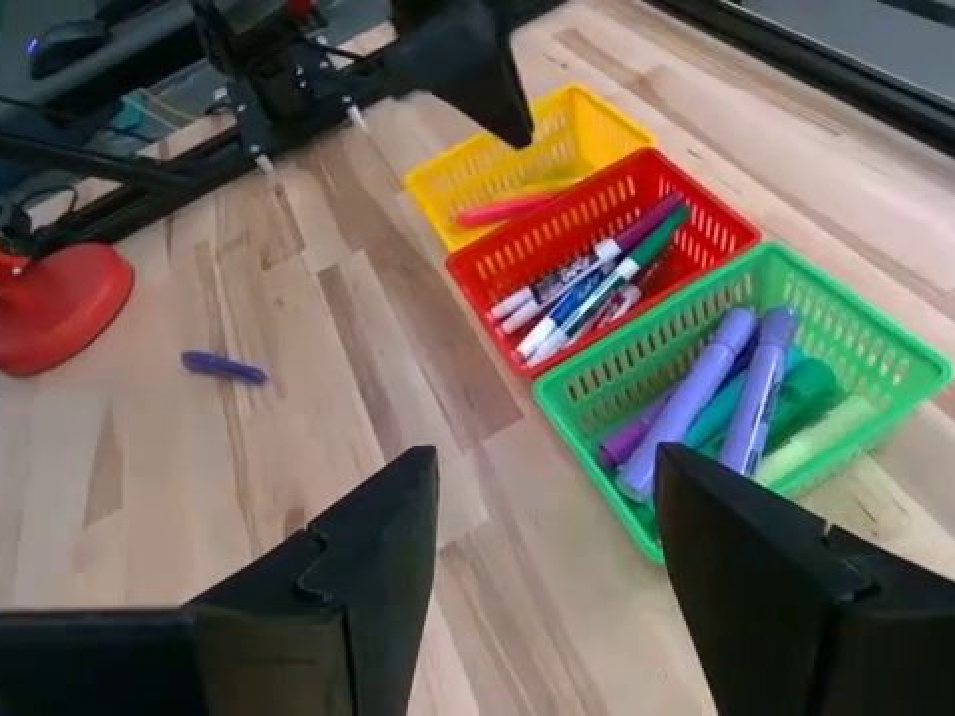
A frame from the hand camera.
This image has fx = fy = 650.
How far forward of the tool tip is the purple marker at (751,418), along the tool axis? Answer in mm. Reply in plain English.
To be level with the purple marker at (751,418), the gripper must still advance 178 millimetres.

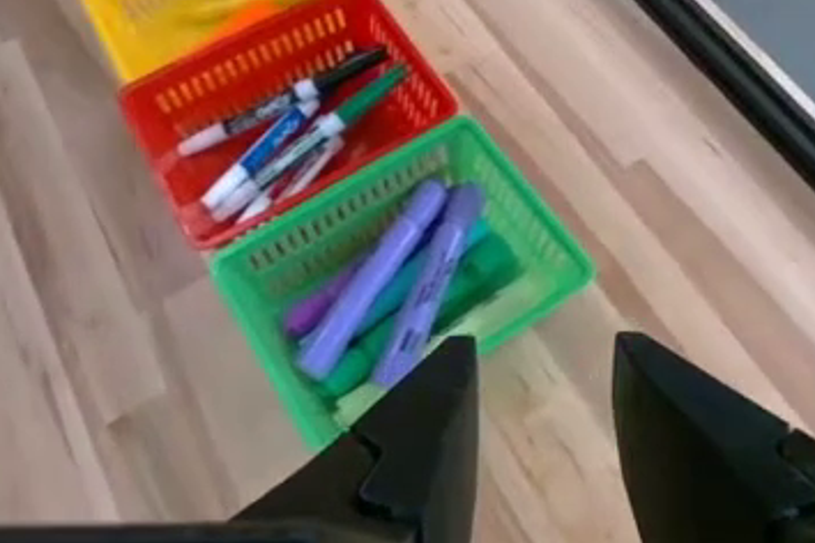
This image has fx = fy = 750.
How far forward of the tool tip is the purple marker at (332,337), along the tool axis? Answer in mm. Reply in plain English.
To be level with the purple marker at (332,337), the gripper must still advance 222 millimetres.

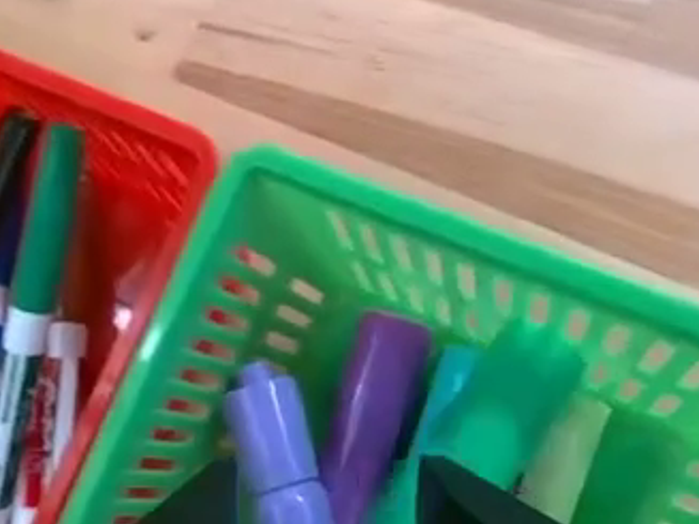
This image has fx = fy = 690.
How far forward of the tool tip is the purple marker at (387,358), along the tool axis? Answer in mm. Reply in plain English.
To be level with the purple marker at (387,358), the gripper must still advance 43 millimetres.

